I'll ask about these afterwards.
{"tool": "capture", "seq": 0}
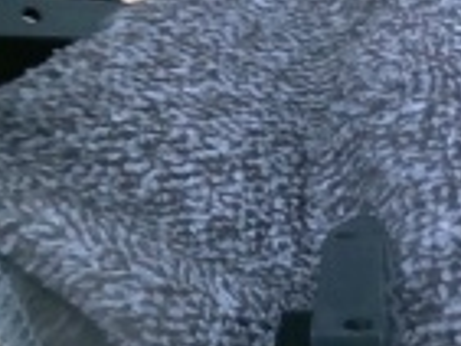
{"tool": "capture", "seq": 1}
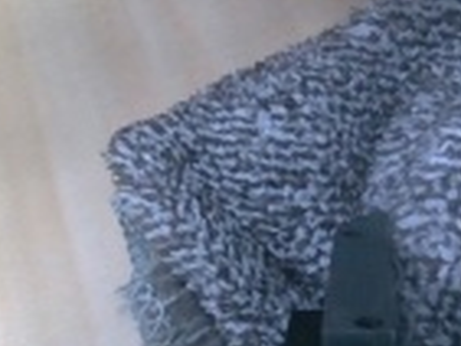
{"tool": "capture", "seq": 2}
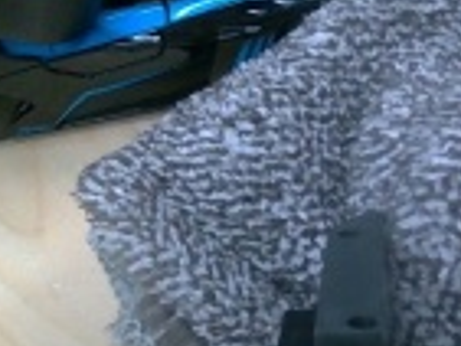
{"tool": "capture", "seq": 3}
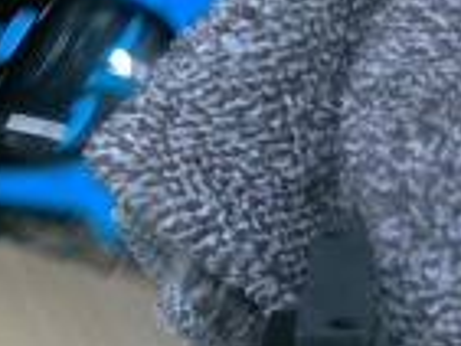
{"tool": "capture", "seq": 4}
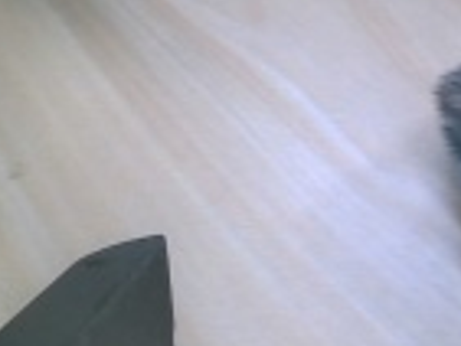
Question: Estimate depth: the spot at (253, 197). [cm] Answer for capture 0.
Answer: roughly 12.4 cm

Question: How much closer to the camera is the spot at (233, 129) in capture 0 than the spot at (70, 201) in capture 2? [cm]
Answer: 2.3 cm

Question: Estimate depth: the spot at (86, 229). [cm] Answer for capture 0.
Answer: roughly 11.2 cm

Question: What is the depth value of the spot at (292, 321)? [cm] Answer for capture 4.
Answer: roughly 17.9 cm

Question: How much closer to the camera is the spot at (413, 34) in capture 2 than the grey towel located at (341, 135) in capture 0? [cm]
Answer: 3.1 cm

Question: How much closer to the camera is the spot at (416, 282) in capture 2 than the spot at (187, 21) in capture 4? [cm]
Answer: 16.5 cm

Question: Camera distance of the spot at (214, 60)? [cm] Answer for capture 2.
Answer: roughly 14.6 cm

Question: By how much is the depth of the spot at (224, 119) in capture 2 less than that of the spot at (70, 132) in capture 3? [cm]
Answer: 4.1 cm

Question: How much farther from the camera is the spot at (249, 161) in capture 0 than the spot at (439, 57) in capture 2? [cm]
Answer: 3.6 cm

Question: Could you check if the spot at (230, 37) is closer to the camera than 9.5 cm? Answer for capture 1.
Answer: no

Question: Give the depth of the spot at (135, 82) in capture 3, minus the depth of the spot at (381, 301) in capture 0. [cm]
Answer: 7.2 cm

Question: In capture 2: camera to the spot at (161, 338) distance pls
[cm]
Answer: roughly 10.3 cm

